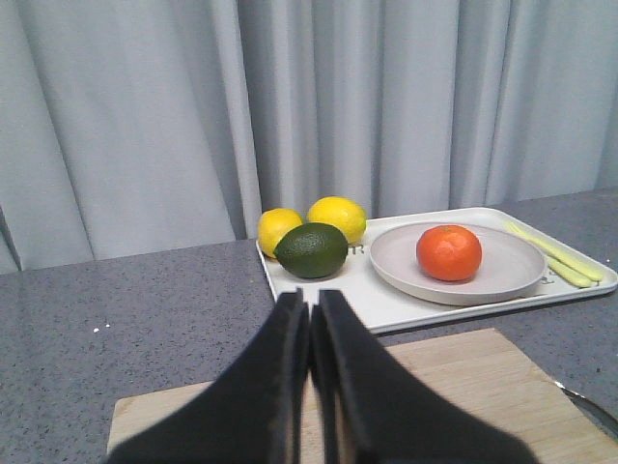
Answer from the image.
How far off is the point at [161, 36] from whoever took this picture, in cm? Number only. 55.6
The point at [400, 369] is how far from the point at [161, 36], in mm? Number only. 563
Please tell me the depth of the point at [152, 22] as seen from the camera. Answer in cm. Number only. 54.9
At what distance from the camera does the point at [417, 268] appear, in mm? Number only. 568
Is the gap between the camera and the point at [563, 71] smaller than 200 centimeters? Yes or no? Yes.
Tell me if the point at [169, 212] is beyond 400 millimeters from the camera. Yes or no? Yes.
